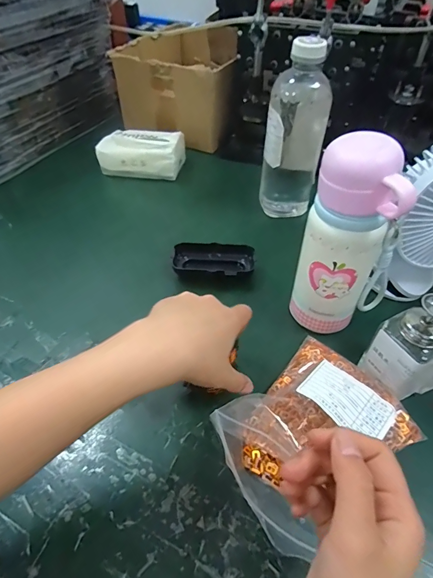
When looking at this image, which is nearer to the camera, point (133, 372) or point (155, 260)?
point (133, 372)

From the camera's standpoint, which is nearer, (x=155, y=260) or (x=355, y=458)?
(x=355, y=458)

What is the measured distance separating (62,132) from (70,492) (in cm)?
67.3

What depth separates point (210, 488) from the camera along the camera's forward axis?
31.9 centimetres

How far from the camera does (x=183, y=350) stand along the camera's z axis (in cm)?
25.0

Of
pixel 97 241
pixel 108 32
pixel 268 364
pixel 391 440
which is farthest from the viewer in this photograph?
pixel 108 32

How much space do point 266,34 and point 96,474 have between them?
64.9 centimetres

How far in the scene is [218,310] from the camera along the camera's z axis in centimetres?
30.4

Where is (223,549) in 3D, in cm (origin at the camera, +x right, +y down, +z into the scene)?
(0.6, 20.7, 29.0)

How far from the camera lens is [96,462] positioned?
0.33 meters

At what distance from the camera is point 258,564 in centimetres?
28.3

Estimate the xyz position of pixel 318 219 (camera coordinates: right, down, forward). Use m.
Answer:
(0.096, -0.065, 0.340)

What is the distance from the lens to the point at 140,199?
0.67 meters

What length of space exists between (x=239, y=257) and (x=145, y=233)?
0.779 feet

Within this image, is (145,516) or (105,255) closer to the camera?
(145,516)

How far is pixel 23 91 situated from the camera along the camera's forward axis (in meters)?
0.64

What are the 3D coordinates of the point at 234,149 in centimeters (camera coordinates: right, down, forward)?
(3.6, -27.8, 72.4)

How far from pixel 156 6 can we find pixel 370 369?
1147mm

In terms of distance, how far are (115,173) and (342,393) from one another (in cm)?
53.6

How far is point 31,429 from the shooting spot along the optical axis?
0.716 ft

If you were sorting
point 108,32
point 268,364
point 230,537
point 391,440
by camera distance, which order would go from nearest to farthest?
point 230,537 < point 391,440 < point 268,364 < point 108,32

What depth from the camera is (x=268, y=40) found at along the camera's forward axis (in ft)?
1.97

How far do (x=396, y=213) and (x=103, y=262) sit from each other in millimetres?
498
